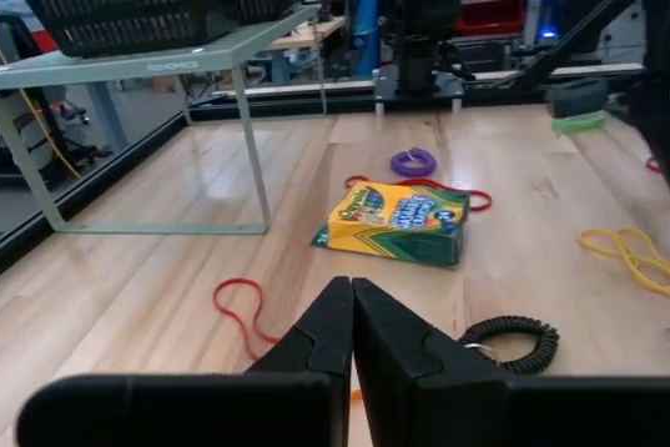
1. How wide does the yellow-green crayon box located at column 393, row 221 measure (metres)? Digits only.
0.10
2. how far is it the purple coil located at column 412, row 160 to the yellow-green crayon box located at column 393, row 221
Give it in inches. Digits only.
6
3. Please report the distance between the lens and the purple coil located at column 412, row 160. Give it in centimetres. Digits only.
44
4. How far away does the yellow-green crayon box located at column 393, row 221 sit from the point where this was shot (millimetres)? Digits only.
308
